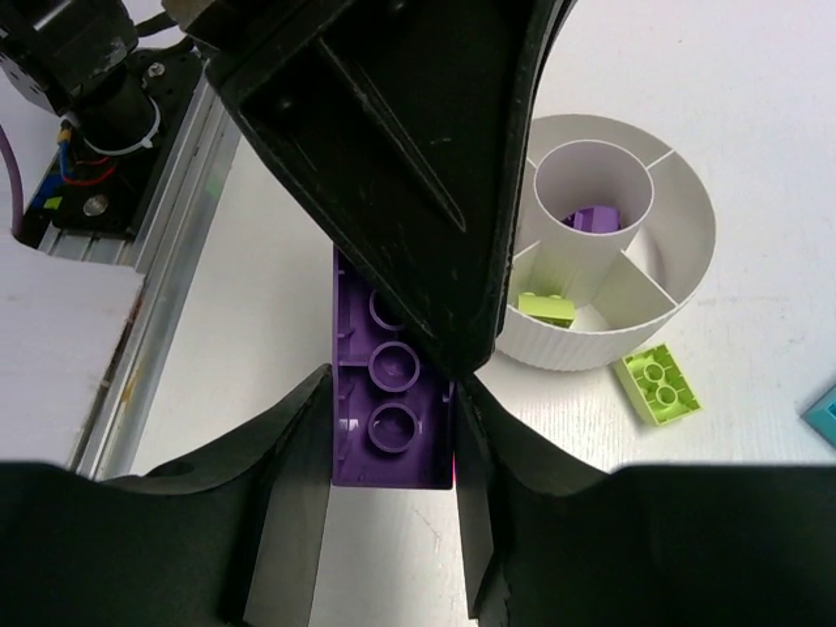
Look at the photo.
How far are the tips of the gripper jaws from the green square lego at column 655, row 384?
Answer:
Around 240 mm.
